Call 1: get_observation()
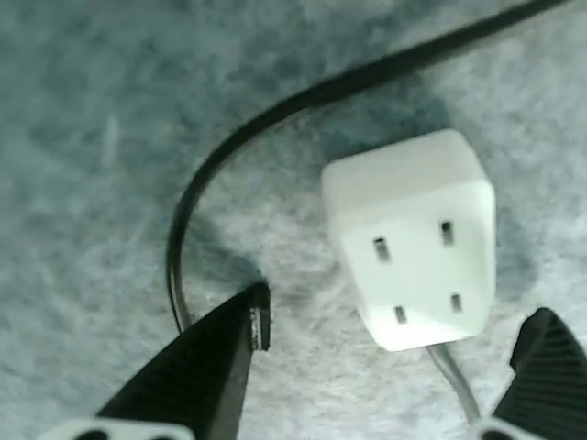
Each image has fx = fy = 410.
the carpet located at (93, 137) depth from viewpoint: 3.5 inches.
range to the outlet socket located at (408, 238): 3.3 inches.
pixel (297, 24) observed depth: 2.9 inches.
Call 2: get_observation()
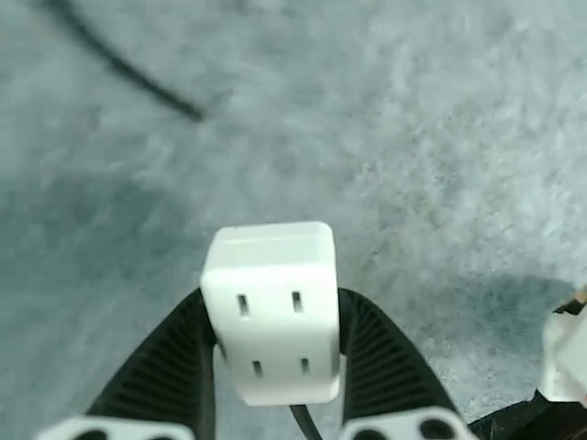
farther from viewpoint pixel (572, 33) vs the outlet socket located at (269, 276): Pixel (572, 33).
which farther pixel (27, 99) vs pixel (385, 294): Pixel (385, 294).
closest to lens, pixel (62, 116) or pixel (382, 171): Pixel (62, 116).
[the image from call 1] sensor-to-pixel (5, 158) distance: 3.7 inches.
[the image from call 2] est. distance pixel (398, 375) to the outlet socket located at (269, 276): 1.4 inches.
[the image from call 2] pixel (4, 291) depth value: 5.8 inches.
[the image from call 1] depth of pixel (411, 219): 3.2 inches.
